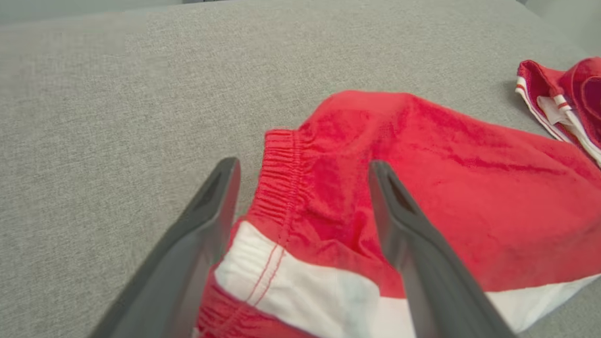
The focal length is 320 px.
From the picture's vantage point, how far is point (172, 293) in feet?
0.214

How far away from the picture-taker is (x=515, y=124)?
0.299 metres

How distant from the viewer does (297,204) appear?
131mm

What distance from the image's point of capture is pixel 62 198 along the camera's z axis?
17.6 centimetres

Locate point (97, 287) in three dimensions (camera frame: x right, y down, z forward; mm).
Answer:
(-102, 59, 158)

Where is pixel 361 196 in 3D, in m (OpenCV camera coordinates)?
(0.027, 0.012, 0.144)

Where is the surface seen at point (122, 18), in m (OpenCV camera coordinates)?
(-0.159, -0.135, 0.275)

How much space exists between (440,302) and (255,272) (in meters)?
0.061

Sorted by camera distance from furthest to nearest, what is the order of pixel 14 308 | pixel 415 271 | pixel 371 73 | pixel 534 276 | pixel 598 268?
pixel 371 73 → pixel 598 268 → pixel 534 276 → pixel 14 308 → pixel 415 271

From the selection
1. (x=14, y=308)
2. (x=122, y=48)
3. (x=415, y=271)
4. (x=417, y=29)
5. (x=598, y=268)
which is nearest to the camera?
(x=415, y=271)

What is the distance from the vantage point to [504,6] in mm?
466

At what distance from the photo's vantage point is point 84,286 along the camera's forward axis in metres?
0.157

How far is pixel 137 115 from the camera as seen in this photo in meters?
0.215

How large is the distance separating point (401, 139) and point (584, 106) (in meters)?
0.235

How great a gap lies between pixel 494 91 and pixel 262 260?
12.35 inches

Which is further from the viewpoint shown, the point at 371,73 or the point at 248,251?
the point at 371,73

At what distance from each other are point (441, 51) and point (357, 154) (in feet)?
0.848

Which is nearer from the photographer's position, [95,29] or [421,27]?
[95,29]

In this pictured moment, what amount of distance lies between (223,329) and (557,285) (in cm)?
20.9

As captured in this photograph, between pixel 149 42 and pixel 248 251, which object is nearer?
pixel 248 251

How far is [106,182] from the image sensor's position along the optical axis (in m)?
0.186

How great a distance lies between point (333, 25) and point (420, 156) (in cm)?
20.4

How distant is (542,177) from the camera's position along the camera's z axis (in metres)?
0.187
